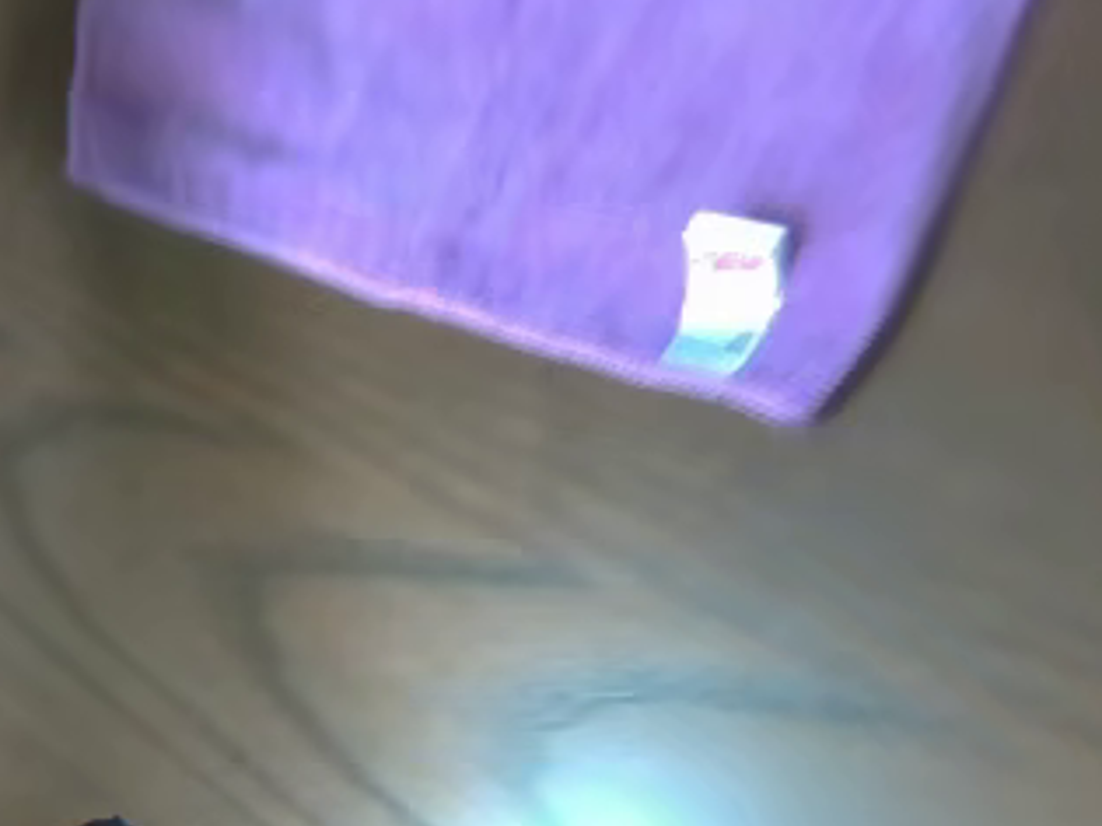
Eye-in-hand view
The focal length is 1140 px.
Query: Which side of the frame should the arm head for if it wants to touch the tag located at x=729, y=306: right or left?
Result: Right.
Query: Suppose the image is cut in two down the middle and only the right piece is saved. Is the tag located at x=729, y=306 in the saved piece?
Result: Yes.
